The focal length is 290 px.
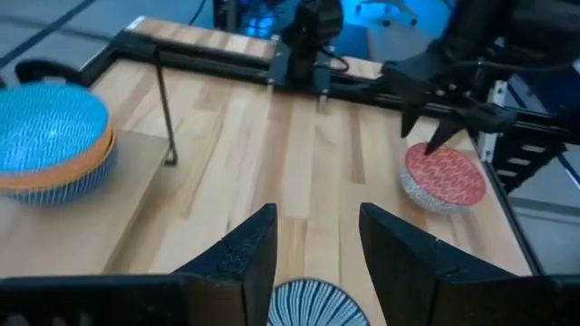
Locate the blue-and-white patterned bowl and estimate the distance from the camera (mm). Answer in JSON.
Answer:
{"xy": [312, 306], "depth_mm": 293}

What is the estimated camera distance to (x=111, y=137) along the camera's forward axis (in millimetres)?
303

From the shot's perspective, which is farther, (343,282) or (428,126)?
(428,126)

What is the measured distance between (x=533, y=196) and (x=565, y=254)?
0.397 meters

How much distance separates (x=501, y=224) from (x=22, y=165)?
24.20 inches

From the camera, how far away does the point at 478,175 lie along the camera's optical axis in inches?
17.95

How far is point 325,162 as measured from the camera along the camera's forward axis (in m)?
0.497

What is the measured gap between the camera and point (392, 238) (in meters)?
0.078

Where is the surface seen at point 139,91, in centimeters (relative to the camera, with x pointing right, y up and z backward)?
(-28.1, 13.5, -53.3)

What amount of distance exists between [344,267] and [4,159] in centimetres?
36.0

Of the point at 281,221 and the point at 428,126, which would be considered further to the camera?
the point at 428,126

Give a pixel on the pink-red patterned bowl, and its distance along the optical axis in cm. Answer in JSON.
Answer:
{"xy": [445, 177], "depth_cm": 47.2}

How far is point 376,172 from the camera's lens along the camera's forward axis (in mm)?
500

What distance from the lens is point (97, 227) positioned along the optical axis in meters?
0.309

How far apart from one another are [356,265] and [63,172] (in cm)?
33.5

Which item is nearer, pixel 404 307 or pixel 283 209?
pixel 404 307

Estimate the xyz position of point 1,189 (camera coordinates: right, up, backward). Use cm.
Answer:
(-25.1, -2.1, -25.1)

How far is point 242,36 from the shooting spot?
28.71 inches

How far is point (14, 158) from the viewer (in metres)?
0.246

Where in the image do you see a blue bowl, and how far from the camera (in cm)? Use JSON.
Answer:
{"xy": [50, 127], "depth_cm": 27.5}
